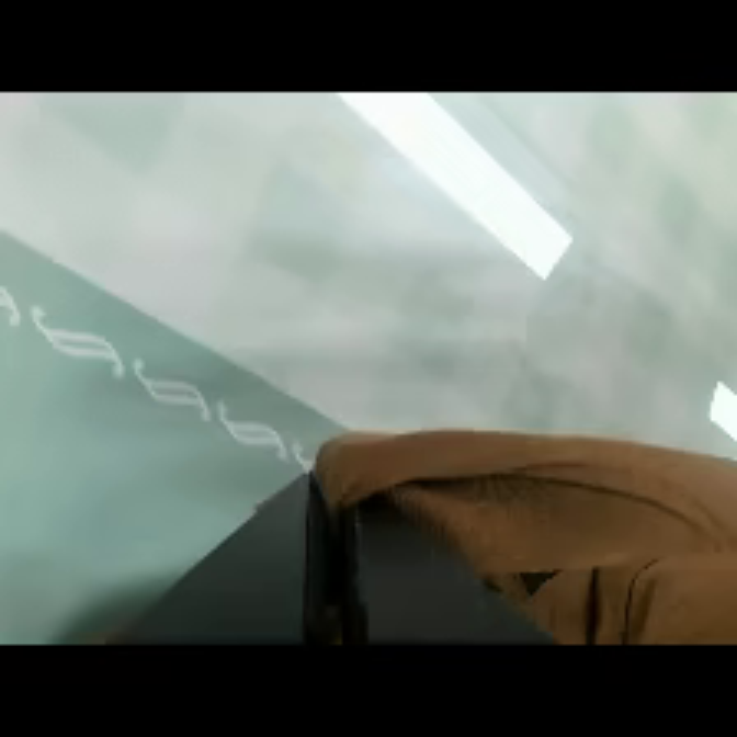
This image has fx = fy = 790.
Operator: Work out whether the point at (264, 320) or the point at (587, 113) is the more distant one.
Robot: The point at (587, 113).
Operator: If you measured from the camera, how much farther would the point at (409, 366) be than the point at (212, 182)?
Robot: 5.7 cm more distance.
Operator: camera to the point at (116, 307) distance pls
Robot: Somewhere near 25.4 cm.
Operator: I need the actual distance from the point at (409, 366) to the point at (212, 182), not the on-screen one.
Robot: It comes to 11.3 cm.
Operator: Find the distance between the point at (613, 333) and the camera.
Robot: Maybe 42.5 cm.
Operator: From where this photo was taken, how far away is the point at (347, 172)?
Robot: 31.5 cm or so.
